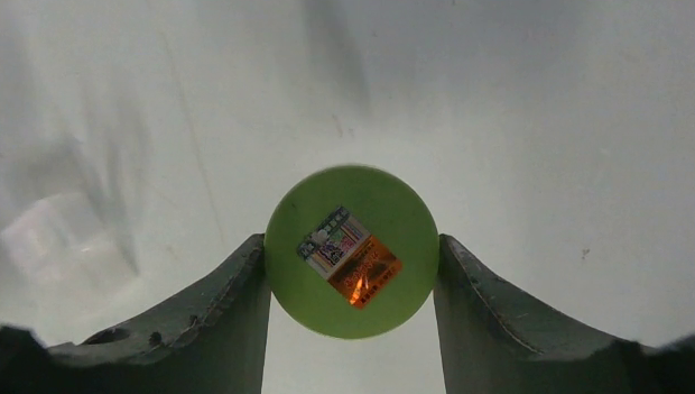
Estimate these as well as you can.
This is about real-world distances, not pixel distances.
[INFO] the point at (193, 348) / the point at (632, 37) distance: 16.2 cm
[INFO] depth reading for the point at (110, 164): 23.1 cm
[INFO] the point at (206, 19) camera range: 19.8 cm
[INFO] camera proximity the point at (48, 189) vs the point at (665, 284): the point at (665, 284)
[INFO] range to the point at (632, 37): 15.5 cm
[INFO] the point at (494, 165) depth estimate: 17.8 cm
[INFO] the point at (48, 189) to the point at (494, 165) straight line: 21.8 cm
